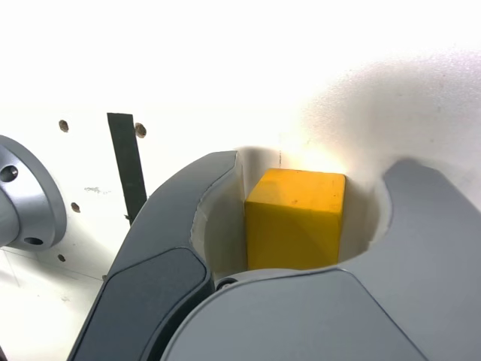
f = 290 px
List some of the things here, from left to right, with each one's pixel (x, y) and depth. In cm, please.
1. black tape strip: [121, 125]; 18.3 cm
2. yellow cube: [294, 218]; 12.0 cm

